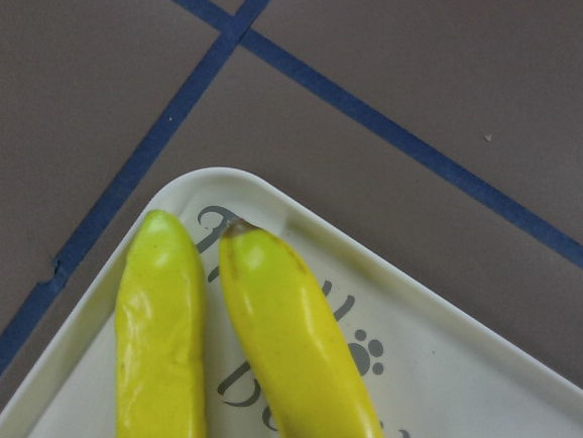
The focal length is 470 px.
1. Find the depth of the spot at (464, 131).
Approximately 8.6 in.
2. What's the range from the camera to the spot at (110, 141)?
Approximately 8.2 in.
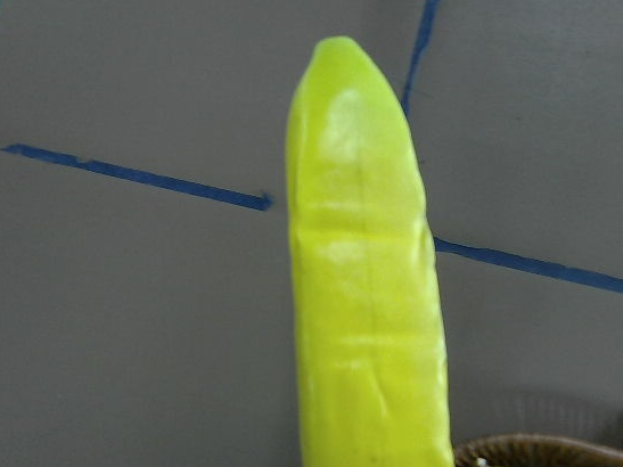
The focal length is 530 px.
3. Find the depth of the spot at (426, 415).
Approximately 4.7 in.
4. What's the range from the camera to the spot at (51, 223)?
Approximately 18.4 in.
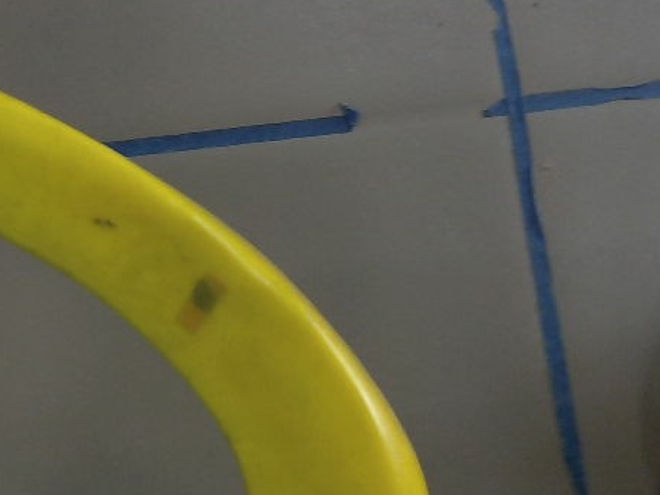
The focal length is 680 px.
5. Find the depth of the spot at (280, 212).
Approximately 14.7 in.
6. What's the range from the camera to the spot at (19, 218)?
Approximately 5.2 in.
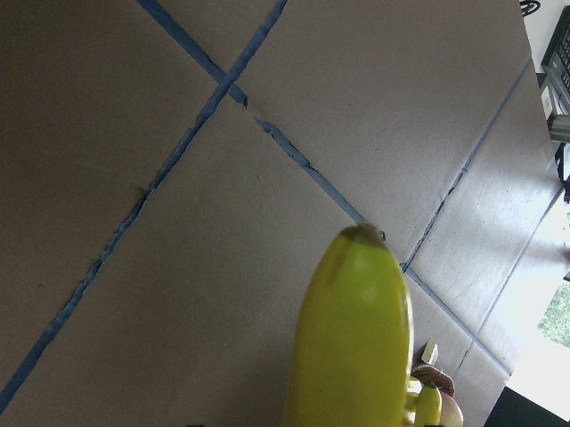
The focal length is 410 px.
7. Find the depth of the spot at (416, 100).
Approximately 19.7 in.
8. What's the range from the camera to the spot at (44, 147)?
Approximately 10.5 in.
